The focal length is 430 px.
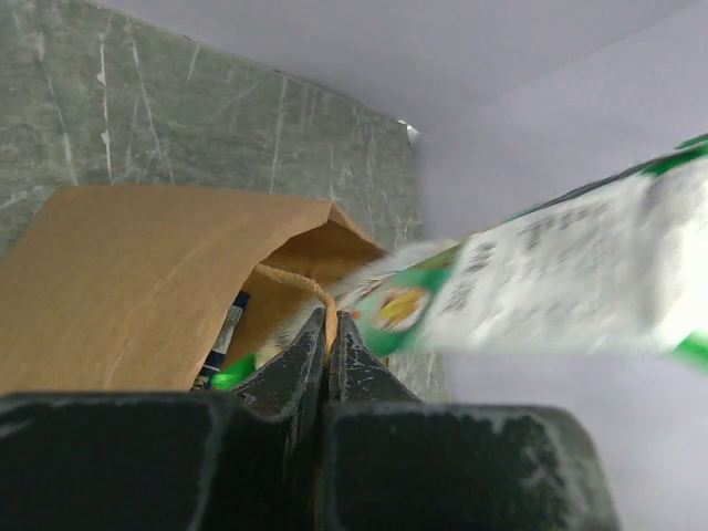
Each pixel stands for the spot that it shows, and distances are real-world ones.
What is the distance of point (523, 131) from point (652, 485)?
640 millimetres

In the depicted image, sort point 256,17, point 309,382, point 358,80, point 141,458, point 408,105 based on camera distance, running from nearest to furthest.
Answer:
point 141,458 < point 309,382 < point 256,17 < point 358,80 < point 408,105

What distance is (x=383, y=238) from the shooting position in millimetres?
809

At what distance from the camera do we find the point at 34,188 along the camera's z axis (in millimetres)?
424

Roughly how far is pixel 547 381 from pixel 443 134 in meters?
0.540

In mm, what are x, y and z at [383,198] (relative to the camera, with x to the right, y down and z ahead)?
(58, -134, 831)

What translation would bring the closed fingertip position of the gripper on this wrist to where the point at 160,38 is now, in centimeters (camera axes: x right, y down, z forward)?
(-24.9, -31.5, 40.2)

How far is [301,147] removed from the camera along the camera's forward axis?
698mm

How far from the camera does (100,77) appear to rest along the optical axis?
48.8cm

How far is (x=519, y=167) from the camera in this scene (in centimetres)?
81.6

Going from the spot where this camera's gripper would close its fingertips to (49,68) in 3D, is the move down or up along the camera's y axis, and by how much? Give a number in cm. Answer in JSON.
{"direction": "up", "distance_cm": 23.1}

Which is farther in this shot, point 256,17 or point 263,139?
point 263,139

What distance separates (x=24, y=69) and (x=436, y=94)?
639 millimetres

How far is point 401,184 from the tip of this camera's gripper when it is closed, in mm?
764

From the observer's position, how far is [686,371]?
0.647 meters

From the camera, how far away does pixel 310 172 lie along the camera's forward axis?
70.2 centimetres

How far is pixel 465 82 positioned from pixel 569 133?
206 mm

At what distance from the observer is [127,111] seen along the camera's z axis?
0.504 metres

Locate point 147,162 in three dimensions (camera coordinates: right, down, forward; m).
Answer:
(-0.244, -0.126, 0.511)

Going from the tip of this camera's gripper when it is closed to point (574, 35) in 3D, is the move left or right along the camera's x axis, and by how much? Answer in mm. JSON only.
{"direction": "right", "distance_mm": 351}

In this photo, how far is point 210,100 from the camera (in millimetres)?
590

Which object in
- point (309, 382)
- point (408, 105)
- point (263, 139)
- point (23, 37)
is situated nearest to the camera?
point (309, 382)

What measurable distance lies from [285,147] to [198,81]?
15.4 centimetres

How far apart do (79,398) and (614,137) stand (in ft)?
2.761

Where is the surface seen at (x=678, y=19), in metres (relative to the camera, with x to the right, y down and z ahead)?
(0.492, -0.377, 0.649)

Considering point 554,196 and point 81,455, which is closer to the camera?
point 81,455

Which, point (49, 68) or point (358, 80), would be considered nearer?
point (49, 68)
